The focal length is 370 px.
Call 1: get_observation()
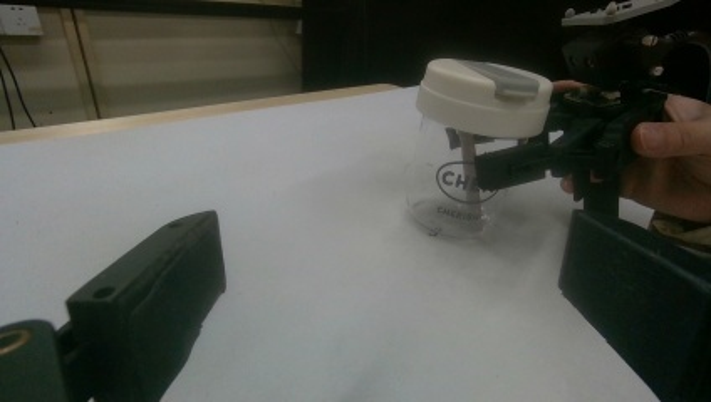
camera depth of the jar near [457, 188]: 25 centimeters
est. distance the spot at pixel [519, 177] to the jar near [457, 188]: 4 centimeters
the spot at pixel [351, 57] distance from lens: 153 centimeters
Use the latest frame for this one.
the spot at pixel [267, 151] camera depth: 37 centimeters
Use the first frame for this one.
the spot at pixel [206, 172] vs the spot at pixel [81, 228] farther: the spot at pixel [206, 172]
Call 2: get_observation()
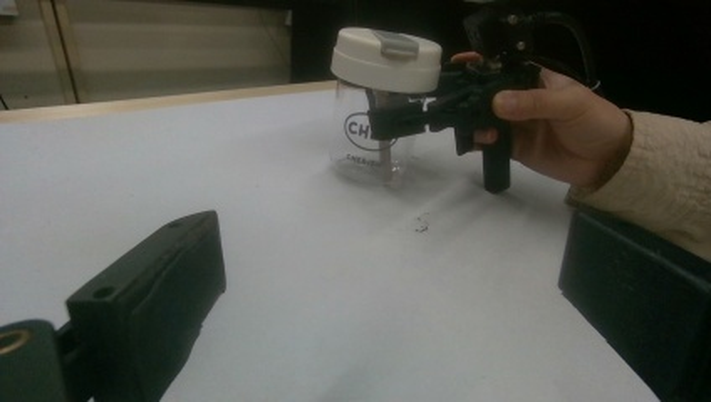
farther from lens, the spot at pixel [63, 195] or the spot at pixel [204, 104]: the spot at pixel [204, 104]
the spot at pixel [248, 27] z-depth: 171 centimeters
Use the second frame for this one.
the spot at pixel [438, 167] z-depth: 37 centimeters
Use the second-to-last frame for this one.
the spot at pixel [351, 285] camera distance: 22 centimeters
